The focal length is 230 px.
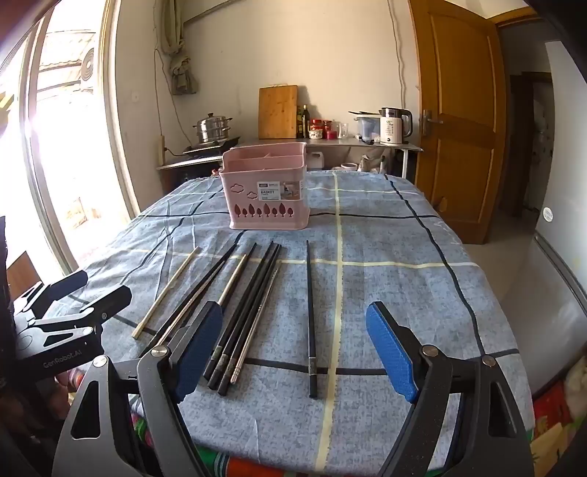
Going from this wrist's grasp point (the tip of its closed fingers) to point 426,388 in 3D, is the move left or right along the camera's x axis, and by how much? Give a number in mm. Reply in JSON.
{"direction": "right", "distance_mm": 41}

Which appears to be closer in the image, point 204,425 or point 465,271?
point 204,425

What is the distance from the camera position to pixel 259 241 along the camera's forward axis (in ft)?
1.215

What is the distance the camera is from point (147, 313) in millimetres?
238

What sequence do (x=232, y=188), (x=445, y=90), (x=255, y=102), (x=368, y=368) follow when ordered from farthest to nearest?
(x=255, y=102)
(x=445, y=90)
(x=232, y=188)
(x=368, y=368)

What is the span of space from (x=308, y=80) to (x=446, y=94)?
40.04 inches

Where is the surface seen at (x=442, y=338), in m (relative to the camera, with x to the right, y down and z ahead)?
(0.154, 0.094, 0.179)

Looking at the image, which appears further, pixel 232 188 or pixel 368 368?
pixel 232 188

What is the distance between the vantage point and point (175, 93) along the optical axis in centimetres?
140.5

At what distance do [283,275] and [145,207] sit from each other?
5.175ft

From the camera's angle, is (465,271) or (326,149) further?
(326,149)

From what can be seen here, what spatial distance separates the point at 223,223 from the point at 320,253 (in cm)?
22.0

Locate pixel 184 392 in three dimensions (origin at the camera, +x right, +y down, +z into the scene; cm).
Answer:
(-3.8, 5.1, 6.0)

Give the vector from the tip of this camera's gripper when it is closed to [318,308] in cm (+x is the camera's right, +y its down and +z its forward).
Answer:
(2.8, 3.2, 11.3)

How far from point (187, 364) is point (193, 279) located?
25.0 cm

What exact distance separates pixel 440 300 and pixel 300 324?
0.171 meters

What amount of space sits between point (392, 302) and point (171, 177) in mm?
1854

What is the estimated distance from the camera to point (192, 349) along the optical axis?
7.6 cm

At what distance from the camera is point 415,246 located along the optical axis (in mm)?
320

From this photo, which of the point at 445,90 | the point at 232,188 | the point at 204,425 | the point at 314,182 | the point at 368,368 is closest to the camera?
the point at 204,425

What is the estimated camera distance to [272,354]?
197 mm

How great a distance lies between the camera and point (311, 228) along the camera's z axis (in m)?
0.400

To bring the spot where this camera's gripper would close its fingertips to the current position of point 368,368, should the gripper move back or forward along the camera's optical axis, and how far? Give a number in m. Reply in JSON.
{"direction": "forward", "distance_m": 0.044}

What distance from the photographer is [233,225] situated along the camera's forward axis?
1.380 ft

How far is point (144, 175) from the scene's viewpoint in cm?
133.0

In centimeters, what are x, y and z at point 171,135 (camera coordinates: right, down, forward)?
(-99.2, -90.7, 150.4)

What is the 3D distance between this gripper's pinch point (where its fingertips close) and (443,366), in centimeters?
8.8
